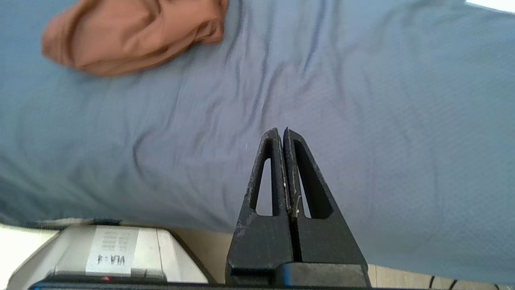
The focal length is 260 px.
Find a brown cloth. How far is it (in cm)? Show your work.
Position in the image: (111, 37)
Edges: (42, 37), (222, 37)
Size in the image = 222 - 42 = 180 px
True size ≈ 23.5 cm
Depth = focal length × true size / size in the image = 260 × 23.5 / 180 = 33.9 cm
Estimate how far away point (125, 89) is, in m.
0.362
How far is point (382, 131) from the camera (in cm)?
31.5
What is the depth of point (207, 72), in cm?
36.8
